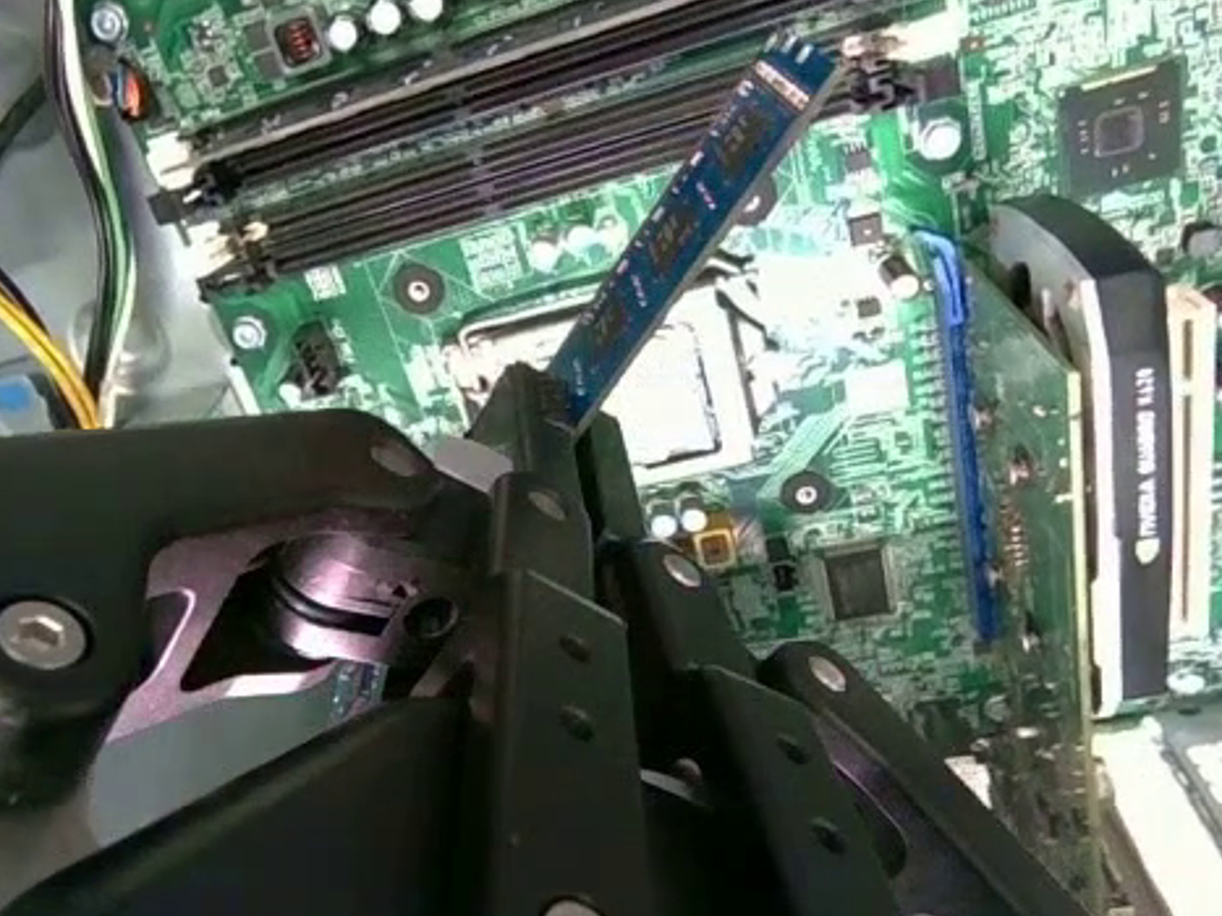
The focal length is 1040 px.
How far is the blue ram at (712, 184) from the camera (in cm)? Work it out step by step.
Real size ≈ 6.1 cm
Opposite edges: (563, 388), (815, 45)
Apparent size = √((815 − 563)² + (388 − 45)²) = 426 px
Distance from the camera = focal length × real size ÷ apparent size = 1040 × 6.1 ÷ 426 = 14.9 cm
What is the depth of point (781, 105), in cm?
14.3
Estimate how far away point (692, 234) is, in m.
0.15
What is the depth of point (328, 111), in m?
0.20
